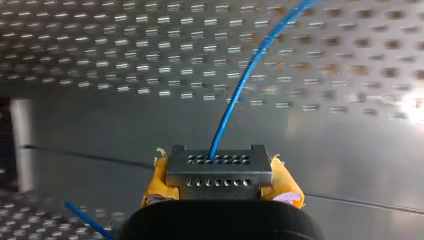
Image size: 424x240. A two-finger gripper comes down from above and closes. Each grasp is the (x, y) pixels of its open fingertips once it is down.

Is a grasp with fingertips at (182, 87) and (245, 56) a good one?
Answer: No

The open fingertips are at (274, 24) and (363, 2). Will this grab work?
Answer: No

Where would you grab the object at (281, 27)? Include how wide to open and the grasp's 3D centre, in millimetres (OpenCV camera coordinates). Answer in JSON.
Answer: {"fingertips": [[255, 33], [281, 50]], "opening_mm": 23, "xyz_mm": [40, -63, 221]}

